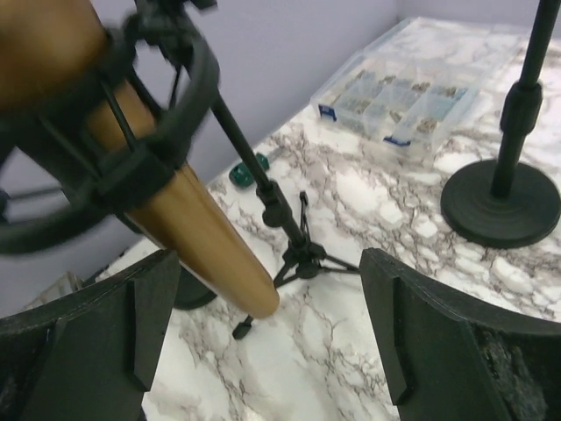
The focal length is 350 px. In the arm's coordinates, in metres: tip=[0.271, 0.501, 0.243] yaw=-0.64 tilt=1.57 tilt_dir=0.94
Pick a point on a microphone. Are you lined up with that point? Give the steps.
Microphone: pixel (79, 110)
Spot straight below the gripper: (354, 383)
Offset right in the image ≈ -0.044 m
Offset up in the image ≈ 0.026 m
Image right, in the arm's axes = (cos(yaw), sin(yaw)) = (cos(-0.64), sin(-0.64)) = (0.802, -0.597)
Image up, in the arm's axes = (-sin(yaw), cos(yaw)) = (0.597, 0.802)
Move = offset right × image right + offset up × image up = -0.044 × (0.802, -0.597) + 0.026 × (0.597, 0.802) = (-0.020, 0.047) m
New position = tip + move = (0.271, 0.501) + (-0.020, 0.047) = (0.251, 0.548) m
Length of the move = √((-0.020)² + 0.047²) = 0.051 m
Lined up (within 0.02 m)? 0.051 ≥ 0.02, so no
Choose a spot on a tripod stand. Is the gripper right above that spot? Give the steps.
Tripod stand: pixel (304, 254)
Spot straight below the gripper: (354, 383)
Offset right in the image ≈ -0.024 m
Offset up in the image ≈ 0.104 m
Image right, in the arm's axes = (cos(yaw), sin(yaw)) = (cos(-0.64), sin(-0.64)) = (0.802, -0.597)
Image up, in the arm's axes = (-sin(yaw), cos(yaw)) = (0.597, 0.802)
Move = offset right × image right + offset up × image up = -0.024 × (0.802, -0.597) + 0.104 × (0.597, 0.802) = (0.043, 0.098) m
New position = tip + move = (0.271, 0.501) + (0.043, 0.098) = (0.314, 0.599) m
Length of the move = √(0.043² + 0.098²) = 0.107 m
Lined up (within 0.02 m)? 0.107 ≥ 0.02, so no
